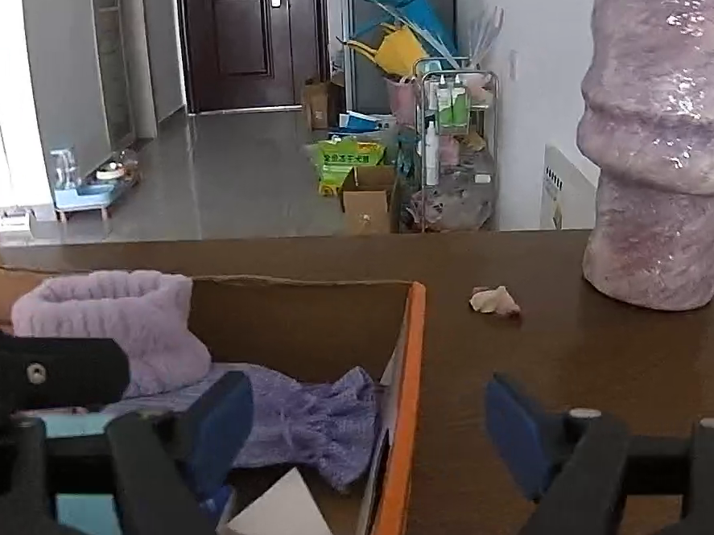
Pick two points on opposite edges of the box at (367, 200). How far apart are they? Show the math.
Physical size ≈ 19.7 cm
Endpoints: (340, 202), (398, 199)
Size in pixels = √((398 - 340)² + (202 - 199)²) = 58 px
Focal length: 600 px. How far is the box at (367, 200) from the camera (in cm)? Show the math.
Depth = focal length · physical size / size in pixels = 600 · 19.7 / 58 = 203.8 cm
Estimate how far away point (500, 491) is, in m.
0.25
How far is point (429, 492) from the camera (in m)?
0.25
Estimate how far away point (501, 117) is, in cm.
185.8
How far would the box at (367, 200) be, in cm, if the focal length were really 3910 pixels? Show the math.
Depth = focal length · physical size / size in pixels = 3910 · 19.7 / 58 = 1328.1 cm
